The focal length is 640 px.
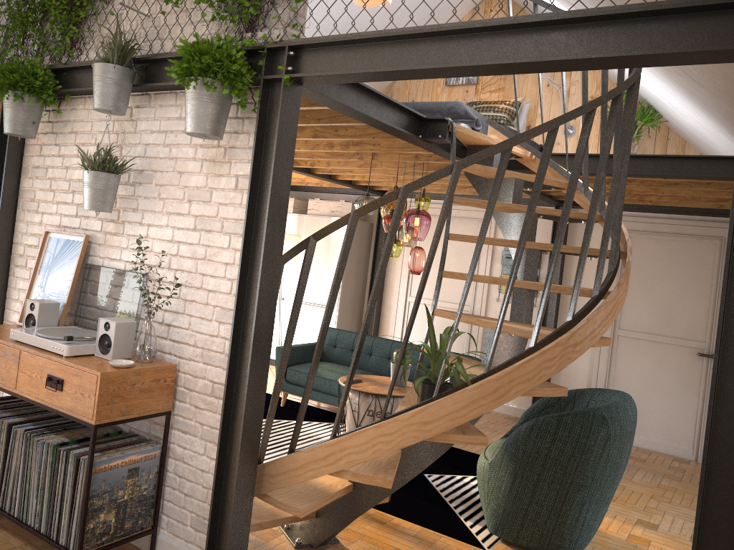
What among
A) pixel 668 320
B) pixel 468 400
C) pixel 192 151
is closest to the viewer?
pixel 468 400

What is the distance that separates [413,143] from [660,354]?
3853 mm

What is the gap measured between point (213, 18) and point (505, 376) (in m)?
2.11

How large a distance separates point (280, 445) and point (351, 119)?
275 cm

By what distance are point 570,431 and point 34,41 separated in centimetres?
386

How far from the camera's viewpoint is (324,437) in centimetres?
545

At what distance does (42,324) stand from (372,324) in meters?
4.98

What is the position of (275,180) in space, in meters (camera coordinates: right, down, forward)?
(-0.41, -0.30, 2.82)

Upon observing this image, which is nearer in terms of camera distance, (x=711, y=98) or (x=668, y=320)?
(x=711, y=98)

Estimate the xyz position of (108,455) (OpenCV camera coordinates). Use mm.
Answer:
(-1184, 950, 2911)

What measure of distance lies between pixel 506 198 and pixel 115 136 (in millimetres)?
2414

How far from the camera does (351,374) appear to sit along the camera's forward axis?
2.86m

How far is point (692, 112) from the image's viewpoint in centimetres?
447

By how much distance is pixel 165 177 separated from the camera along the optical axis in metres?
3.33

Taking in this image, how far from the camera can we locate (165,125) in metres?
3.35

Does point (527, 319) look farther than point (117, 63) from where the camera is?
Yes

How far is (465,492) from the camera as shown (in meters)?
4.53

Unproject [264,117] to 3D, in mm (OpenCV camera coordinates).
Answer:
(-471, -600, 2906)

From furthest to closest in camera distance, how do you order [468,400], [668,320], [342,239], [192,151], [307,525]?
[342,239], [668,320], [307,525], [192,151], [468,400]

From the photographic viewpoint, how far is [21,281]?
3.99m

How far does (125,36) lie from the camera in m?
3.29

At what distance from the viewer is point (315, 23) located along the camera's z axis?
21.7 feet

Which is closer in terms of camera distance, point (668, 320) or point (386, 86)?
point (668, 320)
